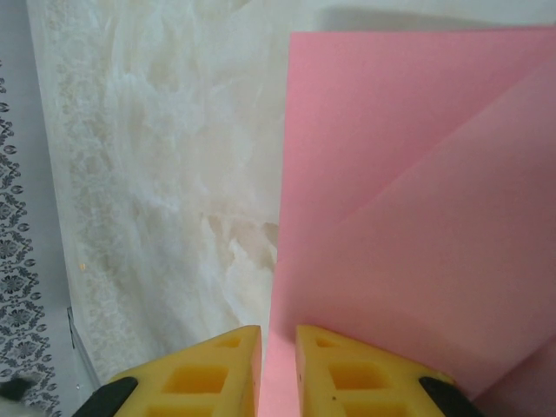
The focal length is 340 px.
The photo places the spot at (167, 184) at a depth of 160 mm.
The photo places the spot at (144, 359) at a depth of 238 mm.
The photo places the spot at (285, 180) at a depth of 91 mm.
